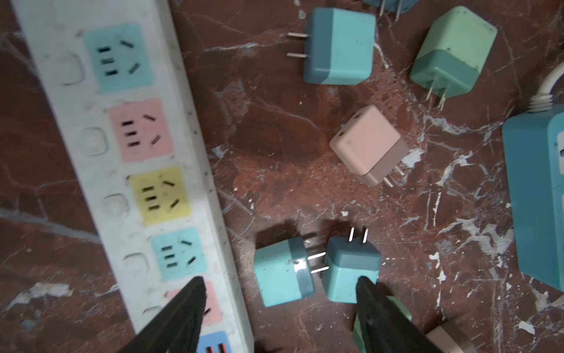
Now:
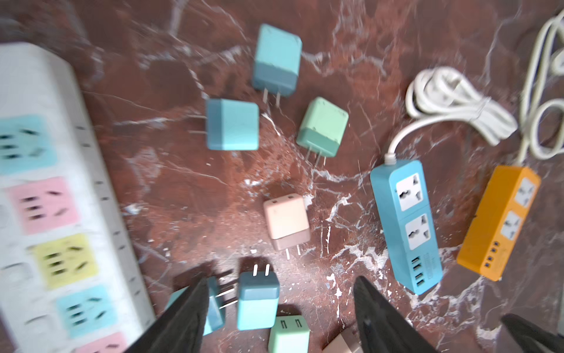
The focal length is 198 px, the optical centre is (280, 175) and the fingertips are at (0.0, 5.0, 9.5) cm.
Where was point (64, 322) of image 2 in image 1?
[158, 262]
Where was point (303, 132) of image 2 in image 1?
[429, 58]
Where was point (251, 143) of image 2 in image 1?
[363, 68]
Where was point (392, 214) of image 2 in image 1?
[545, 178]
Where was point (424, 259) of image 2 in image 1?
out of view
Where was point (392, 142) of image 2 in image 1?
[544, 80]
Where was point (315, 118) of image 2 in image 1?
[451, 35]
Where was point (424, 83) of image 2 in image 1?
out of view
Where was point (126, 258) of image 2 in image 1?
[214, 203]
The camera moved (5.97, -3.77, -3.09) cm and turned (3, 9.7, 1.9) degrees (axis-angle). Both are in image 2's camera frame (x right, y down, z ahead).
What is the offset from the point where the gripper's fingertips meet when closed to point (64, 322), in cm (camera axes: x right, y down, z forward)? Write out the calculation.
Match in image 1: (158, 262)
Lens distortion: small
Corrected for the turn = (158, 262) rotated by (-3, -9.7, -1.9) degrees = (105, 293)
Disparity in x = 105 - 64 = 41 px
Pixels from centre = 105 - 280 = -175 px
Depth = (focal length × move right - pixels from centre × move ahead) / disparity = (198 × 5.97 - (-175) × (-3.09)) / 41 = (1182.06 - 540.75) / 41 = 641.31 / 41 = 15.6 cm
Right of the camera ≈ -17.1 cm
Down from the camera ≈ 10.9 cm
From the fingertips = (right, down, depth) - fingertips = (-17.1, 10.9, 15.6) - (0.0, 5.0, 9.5) = (-17.1, 5.9, 6.1) cm
Between the fingers? no
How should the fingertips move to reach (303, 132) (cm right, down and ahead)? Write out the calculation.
Match in image 1: (429, 58)
Lens distortion: small
Corrected for the turn = (429, 58) rotated by (-3, -9.7, -1.9) degrees = (376, 78)
Disparity in x = 376 - 303 = 73 px
Pixels from centre = 376 - 280 = 96 px
Depth = (focal length × move right - pixels from centre × move ahead) / disparity = (198 × 5.97 - 96 × (-3.09)) / 73 = (1182.06 - (-296.64)) / 73 = 1478.7 / 73 = 20.3 cm
Right of the camera ≈ 2.3 cm
Down from the camera ≈ -4.1 cm
From the fingertips = (right, down, depth) - fingertips = (2.3, -4.1, 20.3) - (0.0, 5.0, 9.5) = (2.3, -9.1, 10.8) cm
Between the fingers? no
